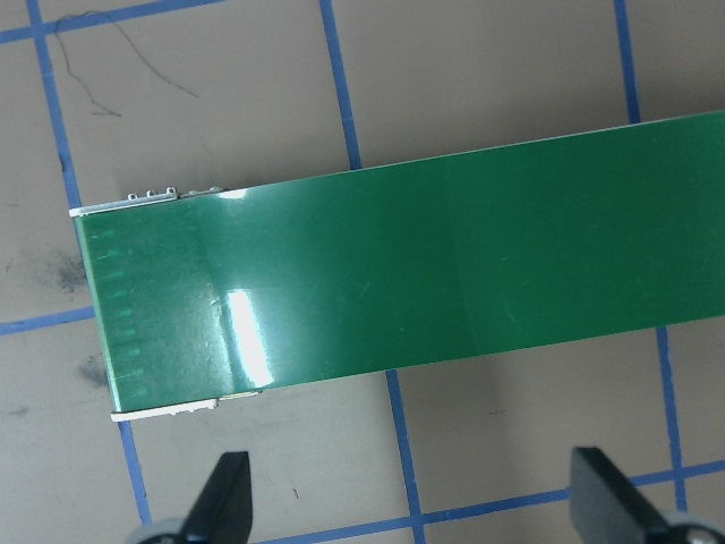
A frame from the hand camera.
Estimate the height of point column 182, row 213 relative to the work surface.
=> It's 2.8 inches up.
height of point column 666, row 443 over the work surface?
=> It's 0.0 inches up.
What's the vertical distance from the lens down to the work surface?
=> It's 17.9 inches up.
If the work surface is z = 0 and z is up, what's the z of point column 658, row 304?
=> It's 2.7 inches up.
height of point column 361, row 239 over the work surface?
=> Its height is 2.8 inches.
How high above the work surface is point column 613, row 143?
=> It's 2.8 inches up.
